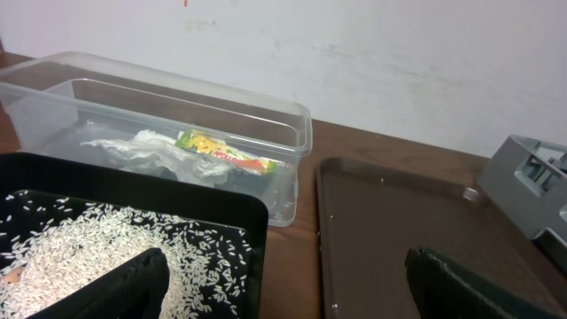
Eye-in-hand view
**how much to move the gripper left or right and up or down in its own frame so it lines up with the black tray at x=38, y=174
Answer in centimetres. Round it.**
To line the gripper up with the black tray at x=38, y=174 in its own frame, it should move 25 cm left and 7 cm down.

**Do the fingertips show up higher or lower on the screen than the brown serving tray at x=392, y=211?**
In the frame, the fingertips appear lower than the brown serving tray at x=392, y=211.

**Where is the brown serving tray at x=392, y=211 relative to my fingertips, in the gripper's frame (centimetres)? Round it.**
You'd move 15 cm right, 17 cm down and 26 cm forward.

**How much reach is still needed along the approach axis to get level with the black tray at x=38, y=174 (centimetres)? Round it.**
18 cm or so.

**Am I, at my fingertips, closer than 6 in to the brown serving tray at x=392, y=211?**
no

